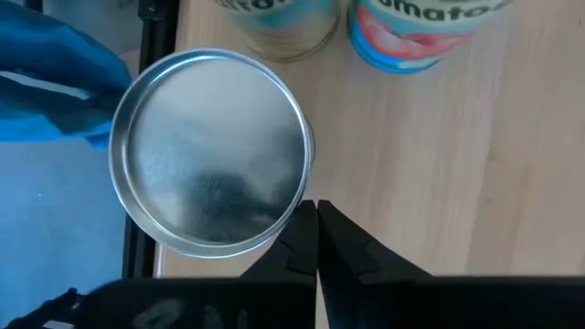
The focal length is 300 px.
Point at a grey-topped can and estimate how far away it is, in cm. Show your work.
Pixel: (212, 150)
Edges: (122, 204), (304, 116)
Size in the image = √((304 - 122)² + (204 - 116)²) = 202 px
Actual size ≈ 7.2 cm
Depth = focal length × actual size / size in the image = 300 × 7.2 / 202 = 10.7 cm
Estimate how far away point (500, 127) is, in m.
0.215
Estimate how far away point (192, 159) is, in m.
0.107
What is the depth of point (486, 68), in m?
0.172
